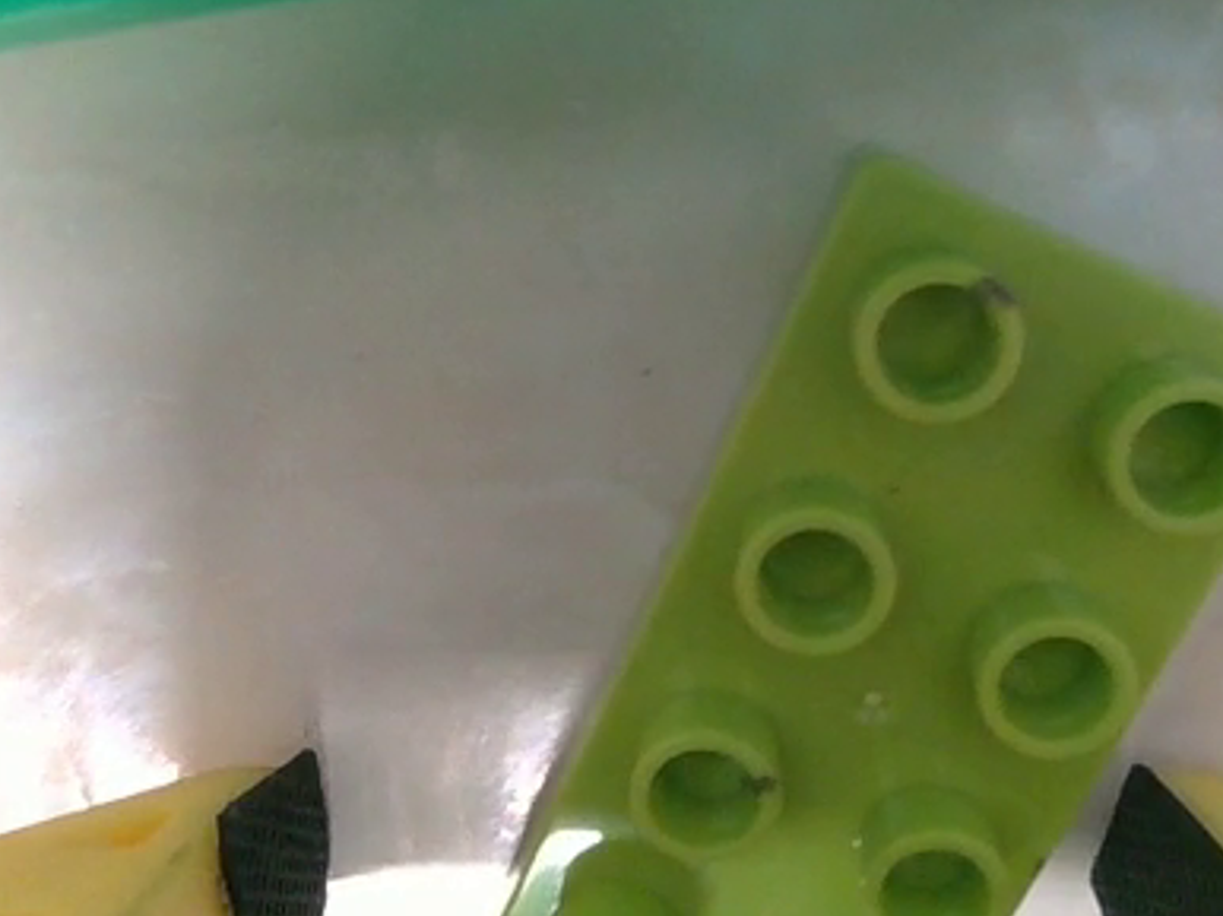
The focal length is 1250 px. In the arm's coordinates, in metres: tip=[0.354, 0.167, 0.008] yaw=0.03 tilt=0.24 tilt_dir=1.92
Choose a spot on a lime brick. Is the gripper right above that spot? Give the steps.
Lime brick: pixel (917, 679)
Spot straight below the gripper: (718, 830)
Error right in the image ~ 0.013 m
Error up in the image ~ 0.014 m
Image right, in the arm's axes = (cos(yaw), sin(yaw)) = (cos(0.03), sin(0.03)) = (1.000, 0.030)
Image up, in the arm's axes = (-sin(yaw), cos(yaw)) = (-0.030, 1.000)
Move = error right * image right + error up * image up = 0.013 * (1.000, 0.030) + 0.014 * (-0.030, 1.000) = (0.013, 0.014) m
New position = tip + move = (0.354, 0.167) + (0.013, 0.014) = (0.367, 0.181) m
Distance to move = sqrt(0.013**2 + 0.014**2) = 0.019 m
Lined up (within 0.02 m)? 0.019 < 0.02, so yes
